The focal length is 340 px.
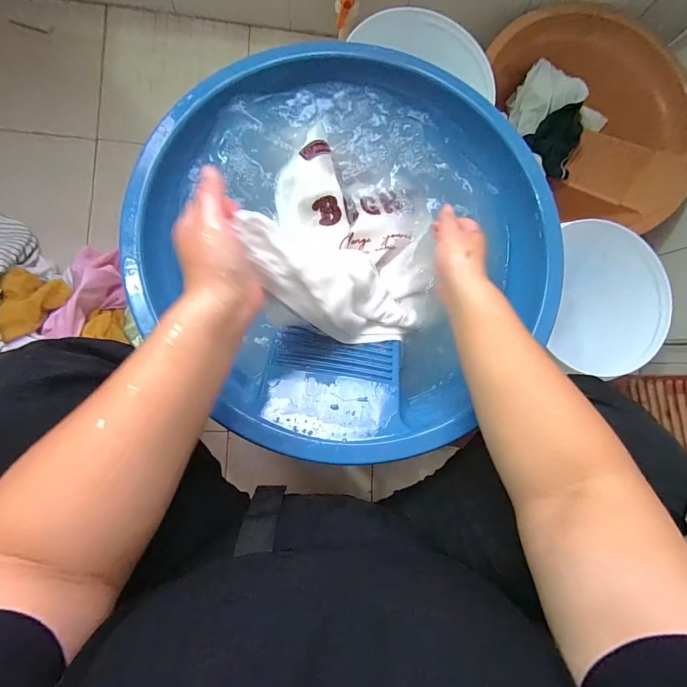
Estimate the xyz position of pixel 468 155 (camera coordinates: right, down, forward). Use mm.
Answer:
(166, -250, 456)

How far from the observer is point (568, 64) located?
832 millimetres

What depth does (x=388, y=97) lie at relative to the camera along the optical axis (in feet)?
1.48

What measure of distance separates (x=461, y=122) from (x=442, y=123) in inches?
0.95

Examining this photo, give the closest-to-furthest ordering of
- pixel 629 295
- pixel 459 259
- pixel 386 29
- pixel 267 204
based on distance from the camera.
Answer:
1. pixel 459 259
2. pixel 267 204
3. pixel 386 29
4. pixel 629 295

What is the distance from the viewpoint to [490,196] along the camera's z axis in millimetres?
450

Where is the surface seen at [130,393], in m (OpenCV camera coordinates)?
(-0.142, 0.033, 0.230)

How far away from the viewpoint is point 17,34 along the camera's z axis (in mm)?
695

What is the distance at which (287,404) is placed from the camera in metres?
0.37

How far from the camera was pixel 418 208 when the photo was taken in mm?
455

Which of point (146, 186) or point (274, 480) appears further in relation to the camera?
point (274, 480)

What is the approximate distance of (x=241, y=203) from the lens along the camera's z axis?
1.387 feet

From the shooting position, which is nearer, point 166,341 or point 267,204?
point 166,341

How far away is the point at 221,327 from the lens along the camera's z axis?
0.837 ft

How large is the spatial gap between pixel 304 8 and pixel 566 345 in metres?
0.92

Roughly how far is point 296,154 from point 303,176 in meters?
0.03

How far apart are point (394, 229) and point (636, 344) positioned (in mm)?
485

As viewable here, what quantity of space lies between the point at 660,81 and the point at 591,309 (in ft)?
1.74

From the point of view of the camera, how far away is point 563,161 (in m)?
0.75

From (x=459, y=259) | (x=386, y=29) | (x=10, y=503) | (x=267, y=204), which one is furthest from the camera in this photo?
(x=386, y=29)

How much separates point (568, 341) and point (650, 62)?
622 mm

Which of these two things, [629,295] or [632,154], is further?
[632,154]

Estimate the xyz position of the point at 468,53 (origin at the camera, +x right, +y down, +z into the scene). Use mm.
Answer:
(198, -459, 545)
